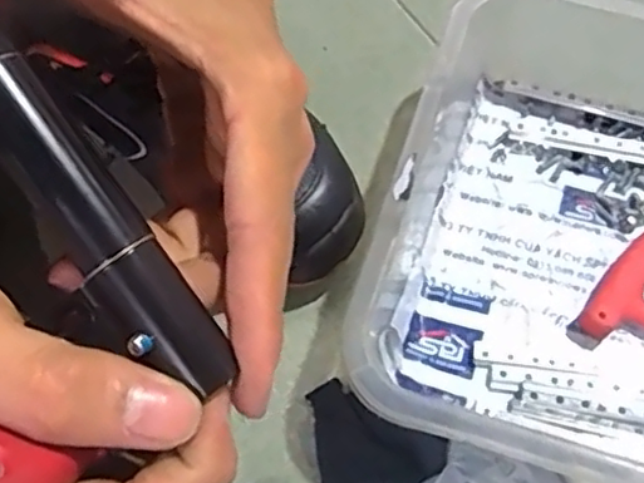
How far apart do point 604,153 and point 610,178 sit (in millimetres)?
16

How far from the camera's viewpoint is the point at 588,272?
441 mm

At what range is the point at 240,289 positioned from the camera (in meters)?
0.202

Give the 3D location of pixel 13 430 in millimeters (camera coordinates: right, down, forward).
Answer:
(-70, 43, 177)

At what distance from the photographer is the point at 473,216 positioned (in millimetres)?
465

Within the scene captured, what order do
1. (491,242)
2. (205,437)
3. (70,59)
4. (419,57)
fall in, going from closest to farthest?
(205,437) < (70,59) < (491,242) < (419,57)

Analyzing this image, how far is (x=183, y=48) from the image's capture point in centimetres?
21.4

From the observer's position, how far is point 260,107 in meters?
0.209

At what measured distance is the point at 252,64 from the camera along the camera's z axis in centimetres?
21.3

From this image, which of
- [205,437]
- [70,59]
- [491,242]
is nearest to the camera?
[205,437]

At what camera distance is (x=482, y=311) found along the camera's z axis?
1.433ft

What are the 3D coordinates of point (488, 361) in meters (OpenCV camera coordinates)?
(0.093, 0.067, 0.419)

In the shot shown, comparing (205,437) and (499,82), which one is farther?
(499,82)

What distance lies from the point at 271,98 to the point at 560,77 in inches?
12.67

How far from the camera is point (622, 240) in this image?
44.7 cm

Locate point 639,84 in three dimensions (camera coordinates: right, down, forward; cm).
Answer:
(20.0, -9.9, 47.6)

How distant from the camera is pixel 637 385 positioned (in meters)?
0.402

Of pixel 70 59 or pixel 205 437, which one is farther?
pixel 70 59

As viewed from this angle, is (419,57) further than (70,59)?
Yes

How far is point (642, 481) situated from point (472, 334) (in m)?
0.121

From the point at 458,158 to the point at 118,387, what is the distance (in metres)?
0.341

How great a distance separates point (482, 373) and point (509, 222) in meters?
0.097

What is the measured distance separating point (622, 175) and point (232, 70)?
0.328 m
